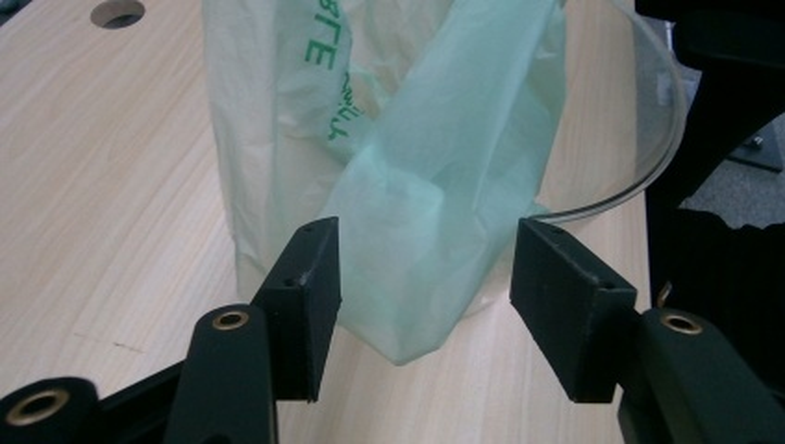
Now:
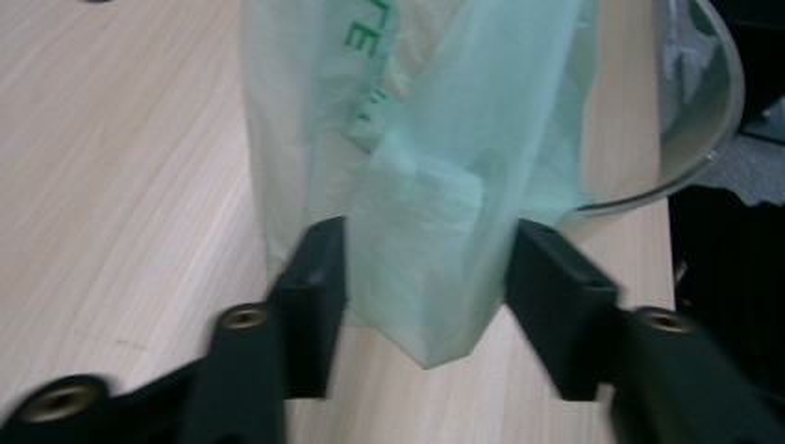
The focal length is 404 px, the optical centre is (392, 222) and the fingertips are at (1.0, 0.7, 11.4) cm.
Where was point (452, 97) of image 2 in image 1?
[422, 116]
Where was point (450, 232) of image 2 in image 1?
[415, 238]
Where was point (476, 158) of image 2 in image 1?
[440, 171]
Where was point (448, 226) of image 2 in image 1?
[414, 233]
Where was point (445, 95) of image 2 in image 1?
[415, 114]
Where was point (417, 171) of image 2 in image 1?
[386, 181]
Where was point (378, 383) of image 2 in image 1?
[363, 390]
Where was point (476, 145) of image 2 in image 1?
[441, 159]
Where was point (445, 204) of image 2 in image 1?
[410, 212]
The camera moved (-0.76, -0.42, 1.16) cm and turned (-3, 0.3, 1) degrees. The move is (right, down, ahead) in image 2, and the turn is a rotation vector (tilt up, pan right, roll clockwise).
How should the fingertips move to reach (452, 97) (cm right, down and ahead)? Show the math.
In image 1: (422, 116)
Lens distortion: small
Without the rotation = (422, 116) rotated by (3, -0.3, -1) degrees = (418, 93)
Disparity in x = 418 - 452 = -34 px
Pixels from centre = 418 - 392 = 26 px
Depth = (focal length * move right - pixels from centre * move ahead) / disparity = (404 * (-0.76) - 26 * 1.16) / (-34) = (-307.04 - 30.16) / (-34) = -337.2 / (-34) = 9.9 cm
Right of the camera = (x - centre x) * depth / focal length = (452 - 392) * 9.9 / 404 = 1.5 cm
Down from the camera = (y - centre y) * depth / focal length = (97 - 222) * 9.9 / 404 = -3.1 cm
From the fingertips = (right, down, depth) - fingertips = (1.5, -3.1, 9.9) - (1.0, 0.7, 11.4) = (0.5, -3.8, -1.5) cm
Would closing now pinch that exact spot? no
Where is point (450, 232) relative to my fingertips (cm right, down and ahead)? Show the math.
In image 1: (415, 238)
Lens distortion: small
Without the rotation = (415, 238) rotated by (3, -0.3, -1) degrees = (413, 216)
Disparity in x = 413 - 450 = -37 px
Pixels from centre = 413 - 392 = 21 px
Depth = (focal length * move right - pixels from centre * move ahead) / disparity = (404 * (-0.76) - 21 * 1.16) / (-37) = (-307.04 - 24.36) / (-37) = -331.4 / (-37) = 9.0 cm
Right of the camera = (x - centre x) * depth / focal length = (450 - 392) * 9.0 / 404 = 1.3 cm
Down from the camera = (y - centre y) * depth / focal length = (232 - 222) * 9.0 / 404 = 0.2 cm
From the fingertips = (right, down, depth) - fingertips = (1.3, 0.2, 9.0) - (1.0, 0.7, 11.4) = (0.3, -0.5, -2.4) cm
Would closing now pinch that exact spot? maybe
